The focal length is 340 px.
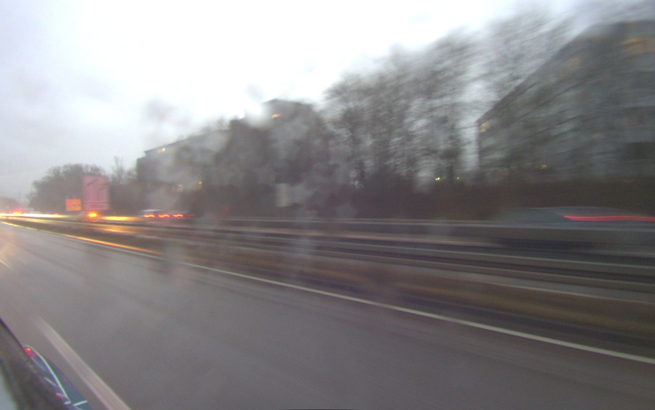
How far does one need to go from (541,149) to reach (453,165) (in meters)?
5.72

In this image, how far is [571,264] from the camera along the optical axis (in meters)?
4.52

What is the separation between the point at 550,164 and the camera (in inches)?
913

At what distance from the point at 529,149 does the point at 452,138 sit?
5.20 metres

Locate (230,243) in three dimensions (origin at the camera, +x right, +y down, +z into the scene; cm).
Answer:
(-266, 110, 979)

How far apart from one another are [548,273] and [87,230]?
79.5 ft

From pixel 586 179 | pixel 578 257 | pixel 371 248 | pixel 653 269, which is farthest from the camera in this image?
pixel 586 179

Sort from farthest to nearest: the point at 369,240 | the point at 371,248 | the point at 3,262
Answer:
the point at 3,262, the point at 369,240, the point at 371,248

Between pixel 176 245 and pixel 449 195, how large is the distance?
17680mm

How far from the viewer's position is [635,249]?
4.38 meters

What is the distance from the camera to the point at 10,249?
13935 mm

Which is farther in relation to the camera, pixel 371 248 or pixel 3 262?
pixel 3 262

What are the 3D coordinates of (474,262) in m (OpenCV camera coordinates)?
(2.40, 0.90, 5.37)

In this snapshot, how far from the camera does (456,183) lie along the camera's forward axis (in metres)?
26.2

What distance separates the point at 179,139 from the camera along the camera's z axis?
5305 centimetres

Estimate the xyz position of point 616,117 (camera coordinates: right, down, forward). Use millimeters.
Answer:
(16495, -4715, 19054)

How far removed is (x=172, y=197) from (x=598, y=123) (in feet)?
200

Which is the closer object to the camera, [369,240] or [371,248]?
[371,248]

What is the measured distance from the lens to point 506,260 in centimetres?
503

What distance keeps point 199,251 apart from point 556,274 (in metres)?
10.4

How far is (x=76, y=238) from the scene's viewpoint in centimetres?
1933

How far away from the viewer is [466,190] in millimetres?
25574
